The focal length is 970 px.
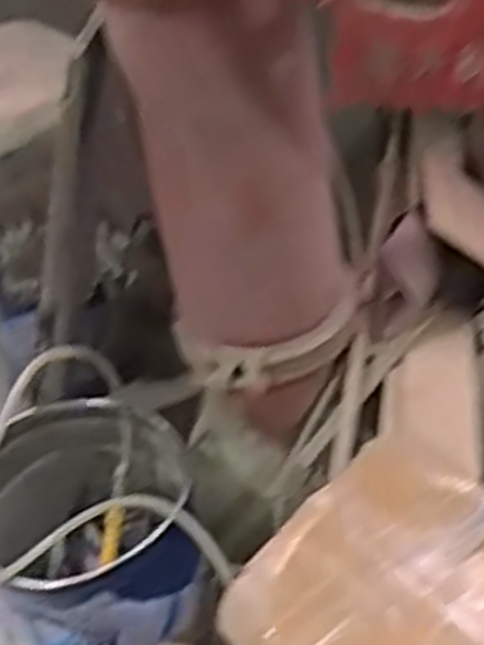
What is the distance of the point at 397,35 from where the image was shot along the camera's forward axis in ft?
3.058

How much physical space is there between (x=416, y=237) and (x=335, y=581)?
0.535 m

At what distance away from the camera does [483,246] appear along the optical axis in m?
1.203

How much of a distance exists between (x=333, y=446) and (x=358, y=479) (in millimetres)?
286

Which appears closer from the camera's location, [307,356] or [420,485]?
[420,485]

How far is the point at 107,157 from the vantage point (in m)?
1.356

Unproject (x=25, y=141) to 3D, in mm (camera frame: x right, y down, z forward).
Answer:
(-320, -269, 1454)

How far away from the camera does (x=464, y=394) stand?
1.179 m

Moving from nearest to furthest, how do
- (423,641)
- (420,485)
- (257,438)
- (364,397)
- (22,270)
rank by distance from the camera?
(423,641), (420,485), (364,397), (257,438), (22,270)

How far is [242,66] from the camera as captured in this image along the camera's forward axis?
3.302 feet

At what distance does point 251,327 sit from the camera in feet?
3.911

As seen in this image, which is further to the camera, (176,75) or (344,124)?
(344,124)

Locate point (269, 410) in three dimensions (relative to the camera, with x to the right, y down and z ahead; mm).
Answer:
(37, 116, 1271)

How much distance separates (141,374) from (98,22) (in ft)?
3.375

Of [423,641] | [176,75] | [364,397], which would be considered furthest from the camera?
[364,397]

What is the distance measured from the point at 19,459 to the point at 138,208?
1.459 ft

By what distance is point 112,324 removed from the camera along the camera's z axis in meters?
1.917

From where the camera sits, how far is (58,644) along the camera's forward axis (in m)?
1.370

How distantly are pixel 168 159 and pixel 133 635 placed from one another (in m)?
0.675

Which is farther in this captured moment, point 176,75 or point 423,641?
point 176,75

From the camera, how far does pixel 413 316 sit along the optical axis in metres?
1.221

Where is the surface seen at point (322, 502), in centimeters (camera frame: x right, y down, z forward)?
(7.7, 17.0, 91.5)

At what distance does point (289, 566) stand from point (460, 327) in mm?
467
